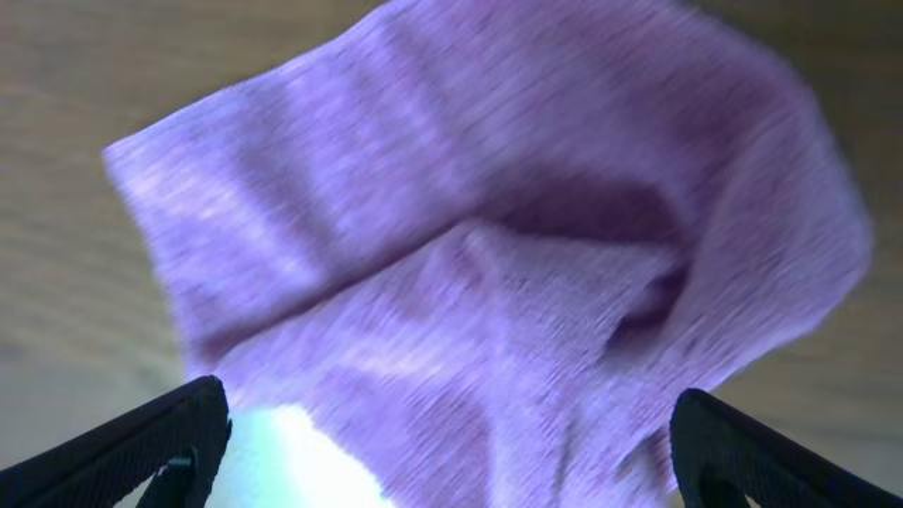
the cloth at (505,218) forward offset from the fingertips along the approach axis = 10.2 cm
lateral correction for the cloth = Right
